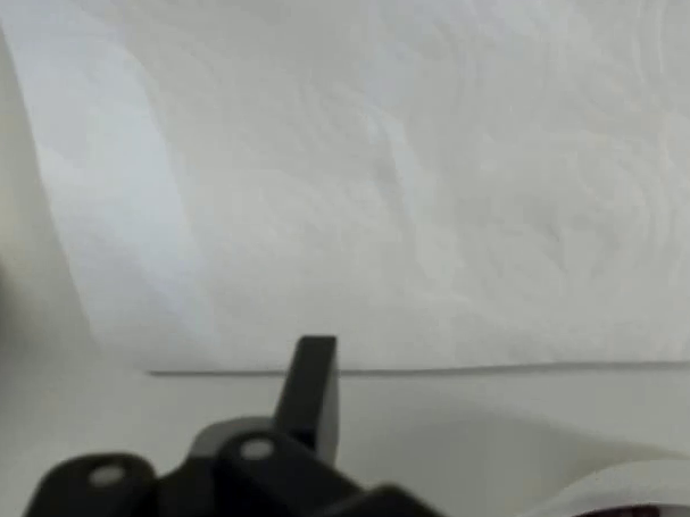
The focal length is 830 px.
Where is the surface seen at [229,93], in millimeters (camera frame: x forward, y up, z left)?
(281, 55, 38)

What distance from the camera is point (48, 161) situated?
30.3cm

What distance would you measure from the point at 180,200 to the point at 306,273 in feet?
0.17

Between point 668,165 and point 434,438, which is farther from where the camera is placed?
point 434,438

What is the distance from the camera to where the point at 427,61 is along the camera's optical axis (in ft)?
0.85

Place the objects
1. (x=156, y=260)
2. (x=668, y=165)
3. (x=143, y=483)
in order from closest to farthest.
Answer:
(x=143, y=483), (x=668, y=165), (x=156, y=260)

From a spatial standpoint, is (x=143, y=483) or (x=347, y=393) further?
(x=347, y=393)

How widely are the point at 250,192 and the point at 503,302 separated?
0.10 metres

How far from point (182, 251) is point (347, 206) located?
66mm

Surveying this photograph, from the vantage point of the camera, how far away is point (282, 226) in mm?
295

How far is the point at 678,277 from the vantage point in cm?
26.1

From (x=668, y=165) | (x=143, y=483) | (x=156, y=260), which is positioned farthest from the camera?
(x=156, y=260)

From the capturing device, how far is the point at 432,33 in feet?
0.83

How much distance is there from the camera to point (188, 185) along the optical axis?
0.978 ft

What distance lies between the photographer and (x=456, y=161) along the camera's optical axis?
0.879ft

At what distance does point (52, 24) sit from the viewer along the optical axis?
28.6 cm

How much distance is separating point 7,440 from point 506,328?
23.9 centimetres

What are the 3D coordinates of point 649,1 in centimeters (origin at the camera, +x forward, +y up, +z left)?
(23.4, 7.3, -8.7)

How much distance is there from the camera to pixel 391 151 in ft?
0.90

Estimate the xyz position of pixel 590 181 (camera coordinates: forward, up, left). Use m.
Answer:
(0.258, 0.024, -0.077)

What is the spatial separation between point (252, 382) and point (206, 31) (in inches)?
5.32

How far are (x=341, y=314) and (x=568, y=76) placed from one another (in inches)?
4.52
